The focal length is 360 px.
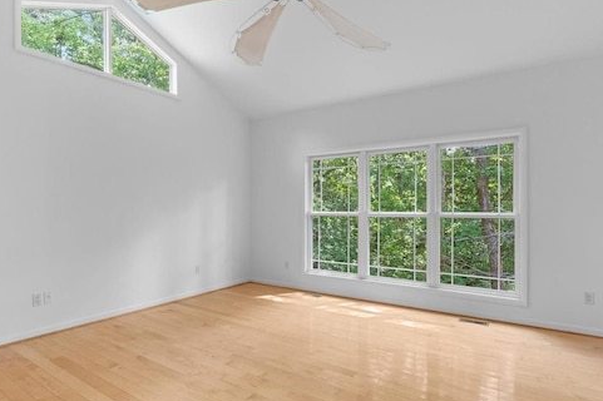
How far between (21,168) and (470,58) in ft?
14.6

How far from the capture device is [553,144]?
12.1 feet

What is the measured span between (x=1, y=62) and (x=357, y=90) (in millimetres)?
3694

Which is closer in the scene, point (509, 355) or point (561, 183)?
point (509, 355)

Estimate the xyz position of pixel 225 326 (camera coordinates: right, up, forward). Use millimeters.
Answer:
(-784, -1281, 3644)

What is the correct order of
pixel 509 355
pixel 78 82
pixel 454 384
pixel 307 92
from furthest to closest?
pixel 307 92, pixel 78 82, pixel 509 355, pixel 454 384

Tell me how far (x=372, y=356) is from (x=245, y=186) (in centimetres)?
348

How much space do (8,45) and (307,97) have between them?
328 cm

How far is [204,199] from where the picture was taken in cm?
503

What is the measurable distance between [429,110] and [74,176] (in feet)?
12.9

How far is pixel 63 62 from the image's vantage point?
3.52 m

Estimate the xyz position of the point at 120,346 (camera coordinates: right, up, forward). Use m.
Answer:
(-1.58, -1.28, 3.09)

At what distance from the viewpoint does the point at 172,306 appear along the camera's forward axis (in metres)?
4.33

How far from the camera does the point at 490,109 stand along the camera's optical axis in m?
3.98

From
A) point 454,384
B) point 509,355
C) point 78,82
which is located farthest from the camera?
point 78,82

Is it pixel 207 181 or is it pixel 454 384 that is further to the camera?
pixel 207 181

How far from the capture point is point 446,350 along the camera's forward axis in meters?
3.11

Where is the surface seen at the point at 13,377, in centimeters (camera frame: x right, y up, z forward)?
(-206, -127, 248)

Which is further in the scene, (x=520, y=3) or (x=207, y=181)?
(x=207, y=181)

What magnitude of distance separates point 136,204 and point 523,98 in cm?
433

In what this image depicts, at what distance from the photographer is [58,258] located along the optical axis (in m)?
3.45

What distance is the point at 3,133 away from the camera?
3081 millimetres

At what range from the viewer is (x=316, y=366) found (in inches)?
109
